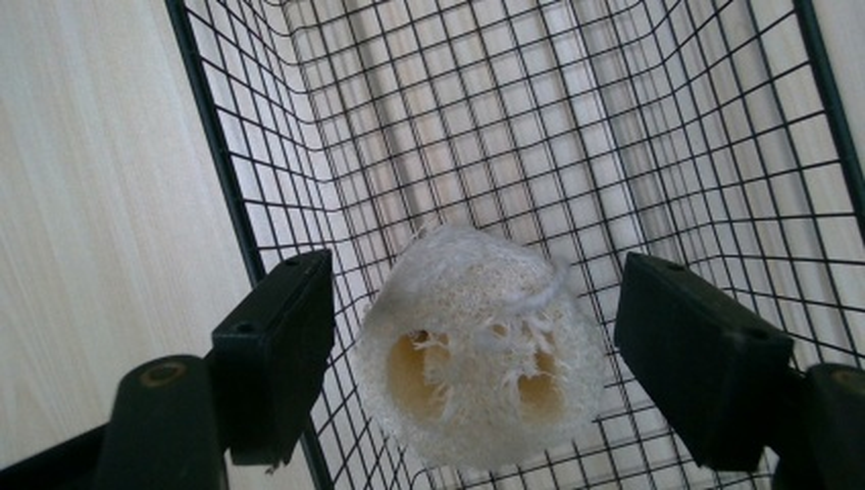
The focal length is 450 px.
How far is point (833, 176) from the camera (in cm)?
17.3
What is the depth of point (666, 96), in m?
0.18
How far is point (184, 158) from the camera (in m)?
0.20
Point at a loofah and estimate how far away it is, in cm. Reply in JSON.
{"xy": [478, 362], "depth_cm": 9.0}
